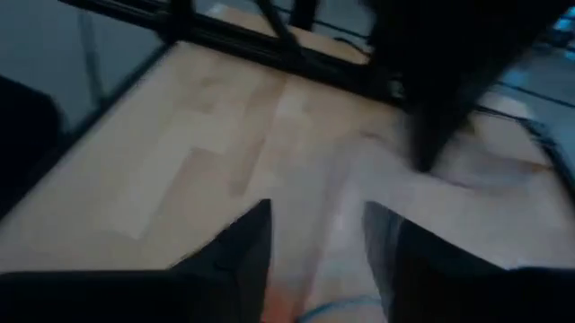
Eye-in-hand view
Do you think the surface at (94, 149) or the surface at (200, 108) is closer to the camera? surface at (94, 149)
What's the camera depth reading for the surface at (142, 257)? (in millimeters) 276
From the camera, how far is the surface at (361, 213)? (in millimeters) 370
Which is closest to the camera between the surface at (128, 257) and the surface at (327, 49)? surface at (128, 257)
how far away is the surface at (94, 149) from the surface at (200, 108)
(in millimeters) 145
What's the distance to the surface at (13, 296) from the camera position? (in millimeters) 36
how far is the surface at (142, 257) from the surface at (13, 296) in real life
(in millimeters) 273
